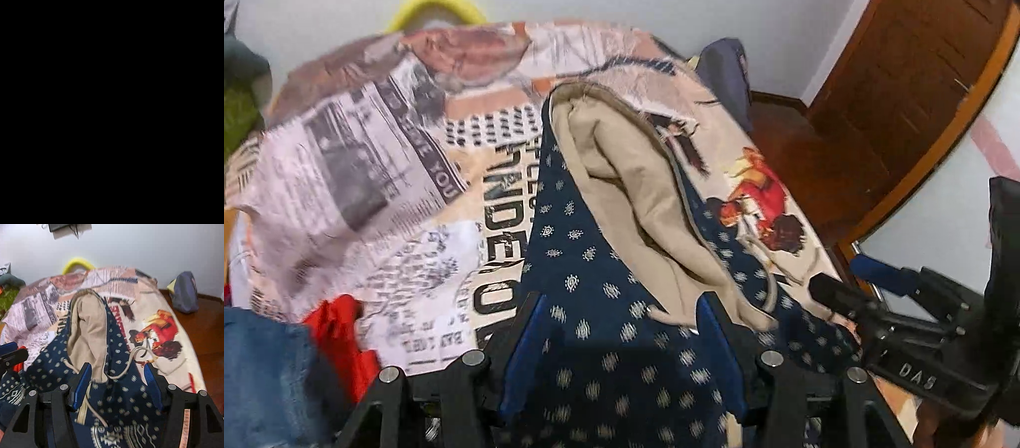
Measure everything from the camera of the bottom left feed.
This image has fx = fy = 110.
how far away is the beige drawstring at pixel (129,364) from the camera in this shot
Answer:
217 millimeters
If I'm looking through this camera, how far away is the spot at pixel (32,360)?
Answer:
272 millimeters
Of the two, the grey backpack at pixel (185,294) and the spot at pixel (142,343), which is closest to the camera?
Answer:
the spot at pixel (142,343)
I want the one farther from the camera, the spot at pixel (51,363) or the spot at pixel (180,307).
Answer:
the spot at pixel (180,307)
